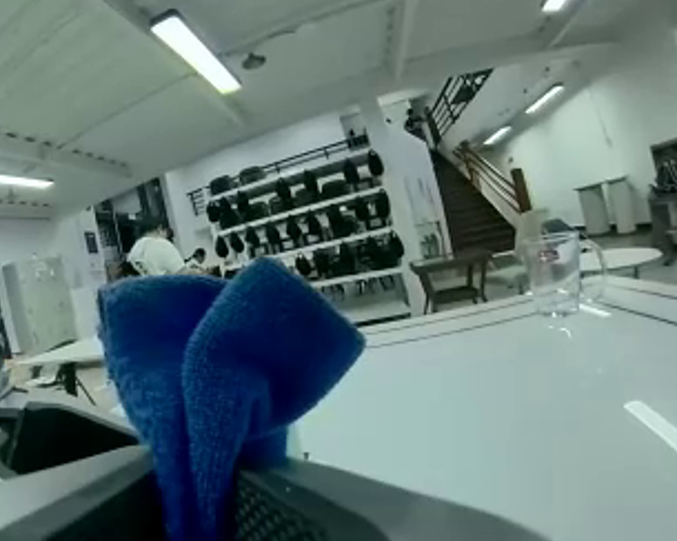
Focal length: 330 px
**Depth to the spot at pixel 9,36, please. Give it in cm. Roughly is fine. Write numbers in words.**
one hundred nineteen centimetres

**How far back from the lens is the spot at pixel 367,220 (cm)? Roughly is fine. Write numbers in words.**
three hundred fifty-three centimetres

**How far is it from the spot at pixel 163,94 over to the spot at pixel 236,182 (cm)? Roughly is fine. Write numbers in words.**
one hundred twenty-seven centimetres

**What depth would a depth sensor at the camera report for the spot at pixel 236,182 (cm)? Roughly is fine. Write numbers in words.**
three hundred sixty-five centimetres

**Tell me how far it is between the spot at pixel 9,36 and the spot at pixel 198,52. Give it in cm. Roughly is fine. Write numbers in words.**
one hundred thirty centimetres

